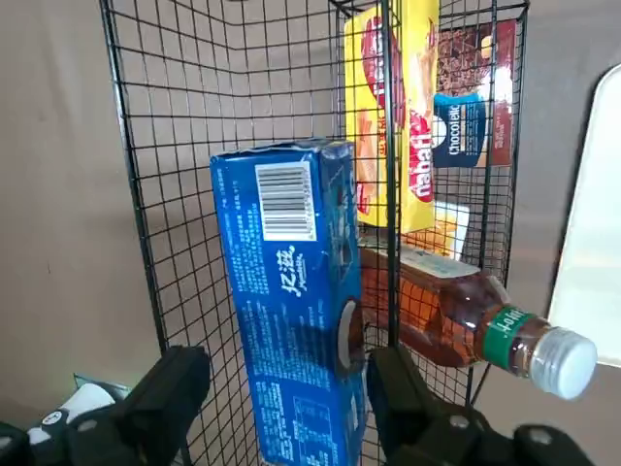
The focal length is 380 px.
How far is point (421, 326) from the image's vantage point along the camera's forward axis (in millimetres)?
293

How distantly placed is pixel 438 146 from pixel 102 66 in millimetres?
628

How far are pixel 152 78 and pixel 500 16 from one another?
0.551 m

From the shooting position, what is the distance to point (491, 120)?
1.400ft

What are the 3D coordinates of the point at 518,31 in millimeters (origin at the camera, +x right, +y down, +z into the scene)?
(246, -246, 446)

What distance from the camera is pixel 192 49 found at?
618mm

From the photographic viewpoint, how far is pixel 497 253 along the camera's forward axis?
52.6cm

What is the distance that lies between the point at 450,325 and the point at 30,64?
3.041 feet

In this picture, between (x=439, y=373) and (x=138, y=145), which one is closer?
(x=439, y=373)

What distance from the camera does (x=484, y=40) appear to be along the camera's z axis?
1.341 ft

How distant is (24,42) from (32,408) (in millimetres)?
1021

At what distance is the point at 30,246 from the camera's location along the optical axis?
91.5 centimetres

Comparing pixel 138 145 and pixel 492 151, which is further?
pixel 138 145

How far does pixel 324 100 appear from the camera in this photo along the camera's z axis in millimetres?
558

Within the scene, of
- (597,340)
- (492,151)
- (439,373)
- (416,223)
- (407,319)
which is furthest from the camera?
(439,373)

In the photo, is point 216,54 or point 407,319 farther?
point 216,54

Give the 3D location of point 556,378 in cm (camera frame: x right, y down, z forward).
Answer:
(14.2, 8.3, 21.7)

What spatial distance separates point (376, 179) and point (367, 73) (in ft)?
0.321

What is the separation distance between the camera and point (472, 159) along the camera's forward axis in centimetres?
45.1

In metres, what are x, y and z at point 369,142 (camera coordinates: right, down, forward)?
(0.053, -0.091, 0.361)

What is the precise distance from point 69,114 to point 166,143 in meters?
0.249

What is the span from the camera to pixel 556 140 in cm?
46.5

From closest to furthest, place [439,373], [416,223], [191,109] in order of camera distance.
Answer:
[416,223]
[439,373]
[191,109]
